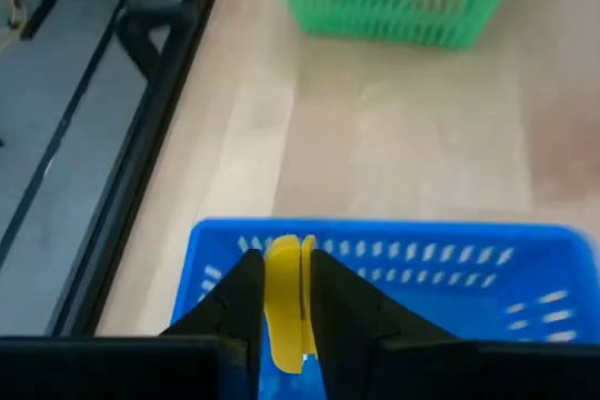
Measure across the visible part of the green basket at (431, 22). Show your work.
Actual span ≈ 12.6 cm
Edge pixels: (301, 24), (486, 24)
Apparent span = 486 − 301 = 185 px
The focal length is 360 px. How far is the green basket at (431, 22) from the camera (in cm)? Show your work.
Depth = focal length × actual span ÷ apparent span = 360 × 12.6 ÷ 185 = 24.5 cm
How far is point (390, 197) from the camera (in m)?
0.209
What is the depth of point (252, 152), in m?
0.251
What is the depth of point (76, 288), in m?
0.224
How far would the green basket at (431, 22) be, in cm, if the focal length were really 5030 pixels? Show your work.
Depth = focal length × actual span ÷ apparent span = 5030 × 12.6 ÷ 185 = 342.6 cm
